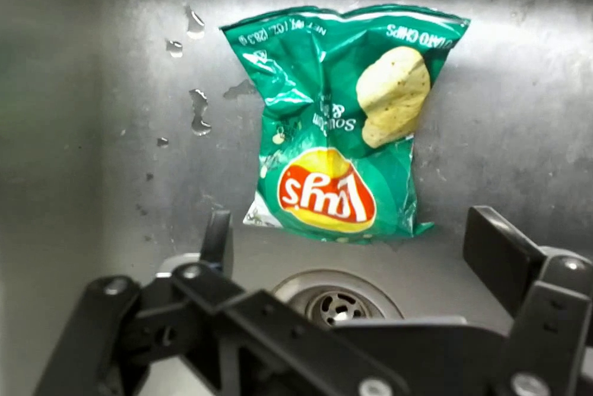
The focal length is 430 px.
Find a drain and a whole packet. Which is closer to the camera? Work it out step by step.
Drain: pixel (338, 301), depth ≈ 31.9 cm
Whole packet: pixel (323, 128), depth ≈ 23.4 cm
Depths: 23.4 < 31.9
Answer: whole packet
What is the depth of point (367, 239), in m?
0.269
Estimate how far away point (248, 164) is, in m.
0.311
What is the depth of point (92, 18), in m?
0.284
